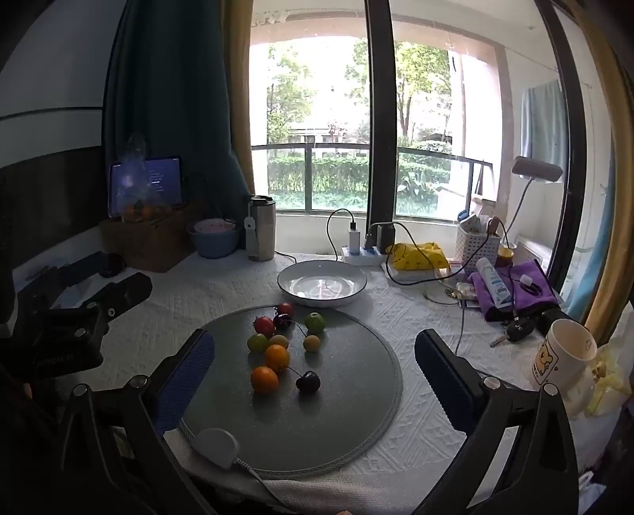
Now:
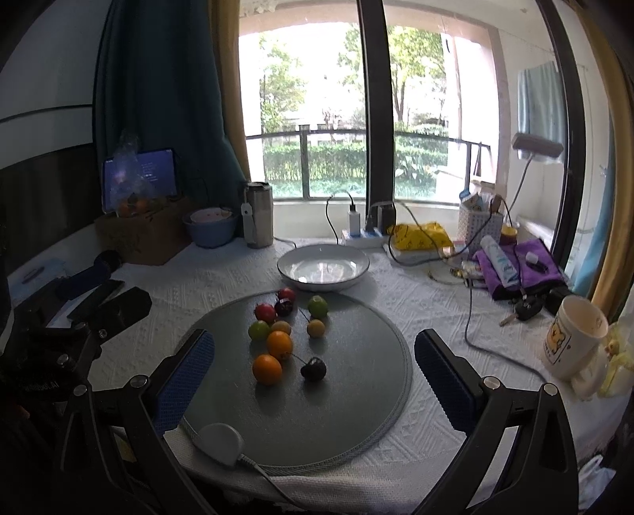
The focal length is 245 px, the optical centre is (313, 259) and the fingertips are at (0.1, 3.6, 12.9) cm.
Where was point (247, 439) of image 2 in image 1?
[243, 444]
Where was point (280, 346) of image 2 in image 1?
[277, 359]
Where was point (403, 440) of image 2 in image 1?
[390, 451]
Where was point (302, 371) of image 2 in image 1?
[297, 383]
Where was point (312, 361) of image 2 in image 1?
[307, 375]
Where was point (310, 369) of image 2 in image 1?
[305, 382]
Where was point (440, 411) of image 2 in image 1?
[427, 425]
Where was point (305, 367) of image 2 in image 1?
[300, 379]
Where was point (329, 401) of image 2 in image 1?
[322, 412]
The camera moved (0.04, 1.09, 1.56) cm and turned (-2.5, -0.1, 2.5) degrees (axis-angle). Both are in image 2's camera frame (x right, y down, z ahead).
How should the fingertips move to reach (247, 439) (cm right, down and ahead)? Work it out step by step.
In image 1: (243, 444)
Lens distortion: too large to triangulate
Estimated depth: about 18.2 cm
Right of the camera: about -6.3 cm
Down from the camera: about 17.5 cm
From the fingertips = (right, down, depth) - fingertips = (-6.3, 17.5, 18.2) - (0.1, 3.6, 12.9) = (-6.4, 13.9, 5.3) cm
Would closing now pinch that exact spot? no
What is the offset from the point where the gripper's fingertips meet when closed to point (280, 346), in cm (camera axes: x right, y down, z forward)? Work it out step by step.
In image 1: (277, 359)
Lens distortion: small
Without the rotation = (277, 359) rotated by (2.5, 0.1, -2.5) degrees = (282, 348)
Parallax in x = 282 - 280 = 2 px, too small to triangulate
Estimated depth: about 27.2 cm
Right of the camera: about -3.9 cm
Down from the camera: about 10.2 cm
From the fingertips = (right, down, depth) - fingertips = (-3.9, 10.2, 27.2) - (0.1, 3.6, 12.9) = (-4.0, 6.6, 14.3) cm
Would closing now pinch that exact spot? no
